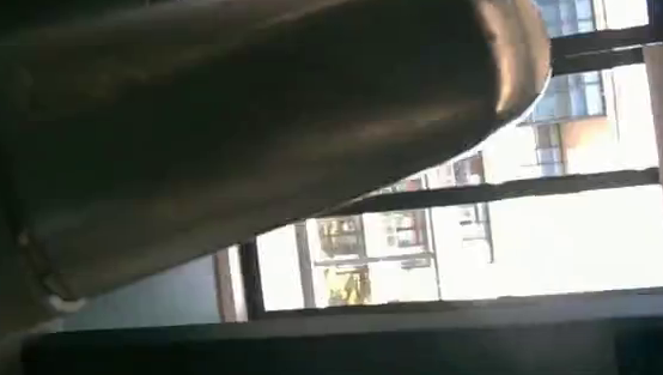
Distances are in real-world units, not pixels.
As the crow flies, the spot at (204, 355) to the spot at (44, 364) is 11.8 cm.
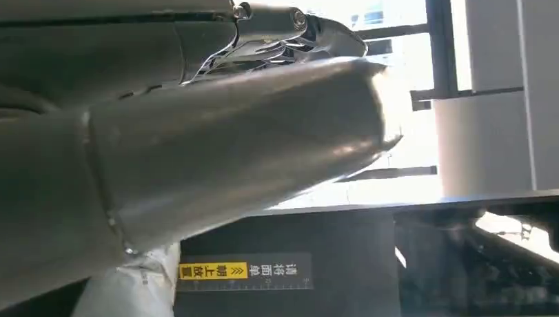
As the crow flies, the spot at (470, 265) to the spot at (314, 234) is 18.1 cm.
